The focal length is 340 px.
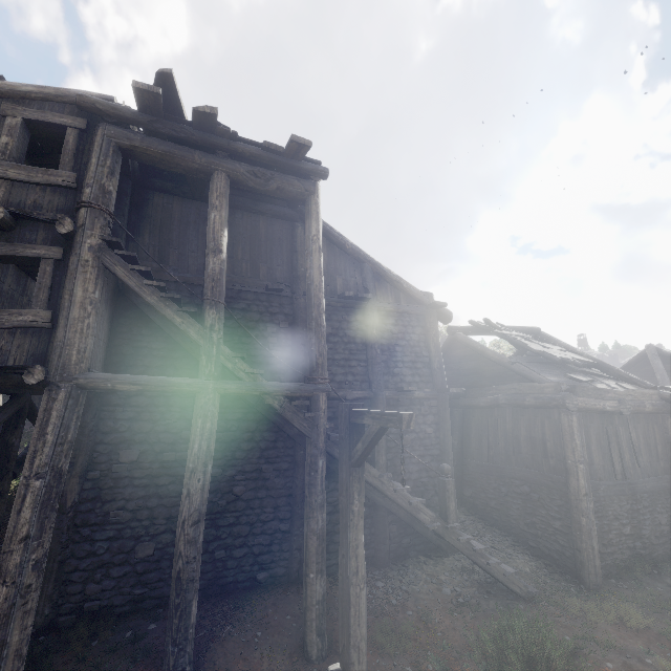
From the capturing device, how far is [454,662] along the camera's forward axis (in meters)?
6.46

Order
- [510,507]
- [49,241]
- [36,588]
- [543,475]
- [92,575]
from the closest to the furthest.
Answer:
1. [36,588]
2. [49,241]
3. [92,575]
4. [543,475]
5. [510,507]

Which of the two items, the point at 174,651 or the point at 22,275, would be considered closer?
the point at 174,651

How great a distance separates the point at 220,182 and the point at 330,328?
490 centimetres

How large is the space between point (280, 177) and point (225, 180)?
4.21 ft

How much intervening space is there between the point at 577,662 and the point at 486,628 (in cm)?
165

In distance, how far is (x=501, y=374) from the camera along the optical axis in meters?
12.9

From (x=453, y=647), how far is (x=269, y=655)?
12.1 ft

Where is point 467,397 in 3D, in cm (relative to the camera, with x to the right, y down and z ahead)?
(566, 268, 1443)

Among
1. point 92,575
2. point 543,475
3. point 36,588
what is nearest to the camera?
point 36,588

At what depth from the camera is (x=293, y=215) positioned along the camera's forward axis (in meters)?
10.5

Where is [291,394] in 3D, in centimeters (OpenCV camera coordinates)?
(-93, 126, 716)

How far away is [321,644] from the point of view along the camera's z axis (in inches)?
249

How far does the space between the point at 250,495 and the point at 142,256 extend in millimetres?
6746

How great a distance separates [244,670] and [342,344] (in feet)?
24.4

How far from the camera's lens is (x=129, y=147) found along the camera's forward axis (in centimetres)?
695

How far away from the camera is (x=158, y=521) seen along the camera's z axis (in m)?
7.64

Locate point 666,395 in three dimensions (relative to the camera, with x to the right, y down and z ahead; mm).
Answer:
(11931, 2174, 12102)

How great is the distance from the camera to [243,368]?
273 inches

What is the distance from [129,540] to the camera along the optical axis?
24.1 ft

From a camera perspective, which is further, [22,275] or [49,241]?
[22,275]

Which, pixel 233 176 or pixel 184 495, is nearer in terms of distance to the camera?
pixel 184 495

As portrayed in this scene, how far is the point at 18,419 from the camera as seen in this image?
901cm
